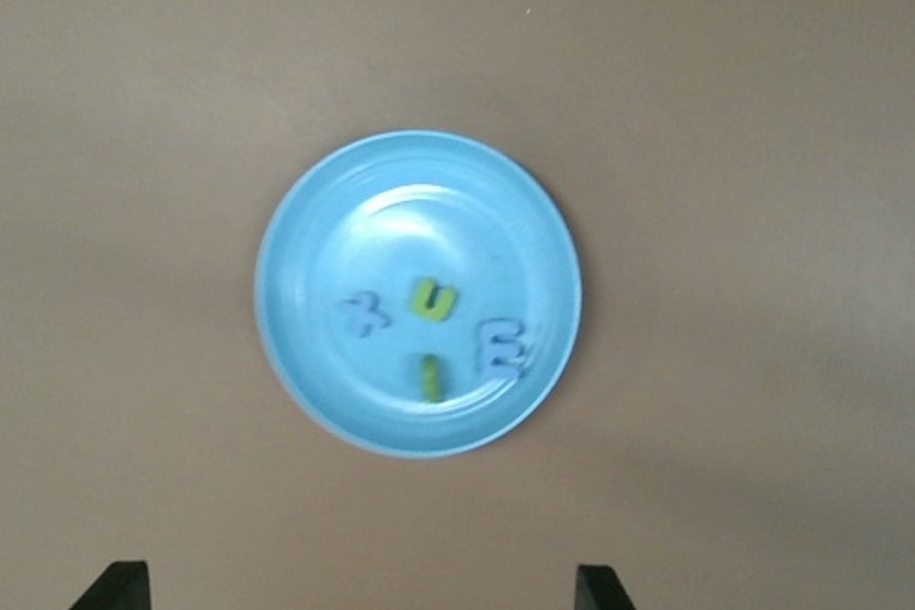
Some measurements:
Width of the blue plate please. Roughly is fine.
20 centimeters

